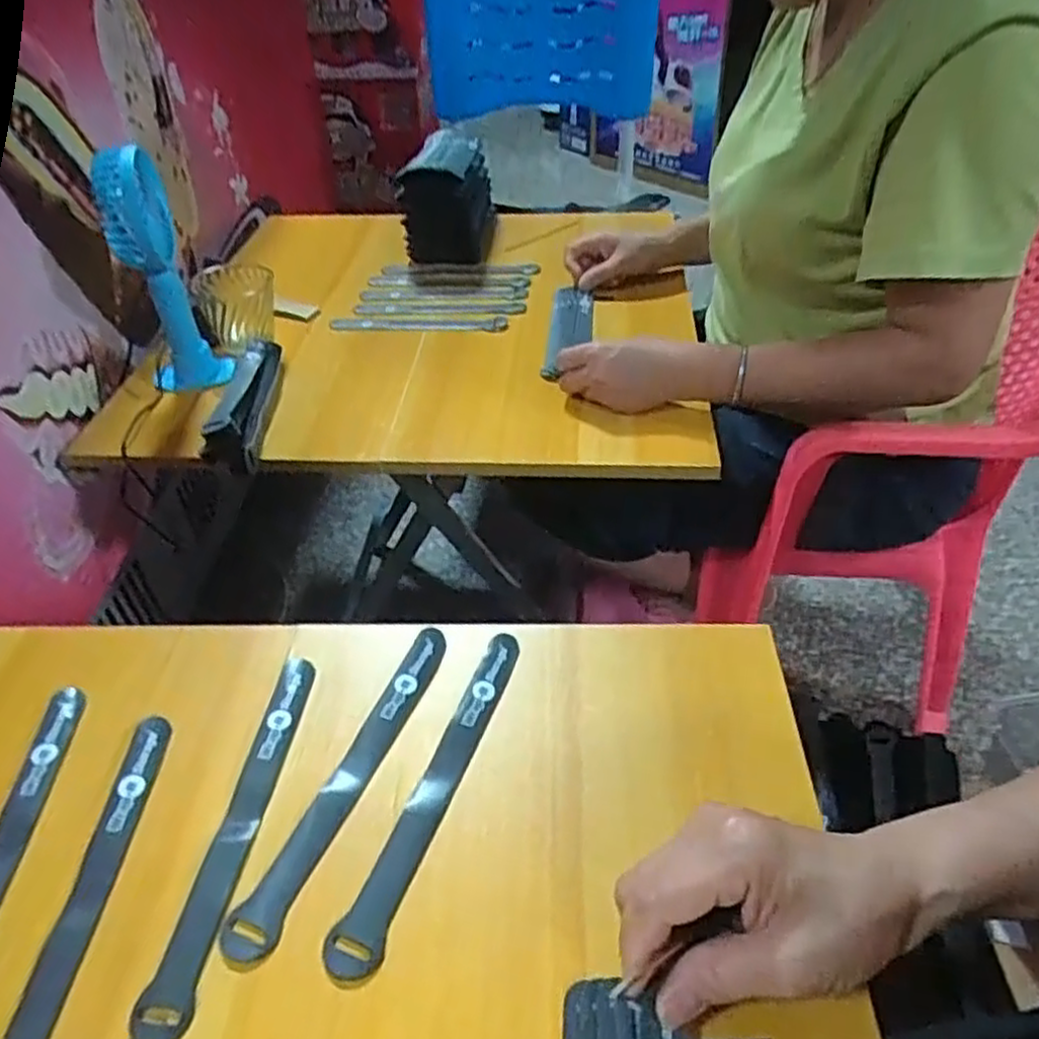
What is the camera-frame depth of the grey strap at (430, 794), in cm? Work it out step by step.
Edges: (519, 649), (337, 983)
Physical size across the line of sight: about 19.8 cm
Apparent size = sqrt((519 - 337)^2 + (983 - 649)^2) = 380 px
Focal length: about 770 px
Distance = focal length * physical size / apparent size = 770 * 19.8 / 380 = 40.1 cm
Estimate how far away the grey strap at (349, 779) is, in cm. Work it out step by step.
Edges: (432, 627), (233, 965)
Physical size across the line of sight: about 20.6 cm
Apparent size = sqrt((432 - 233)^2 + (965 - 627)^2) = 392 px
Distance = focal length * physical size / apparent size = 770 * 20.6 / 392 = 40.5 cm
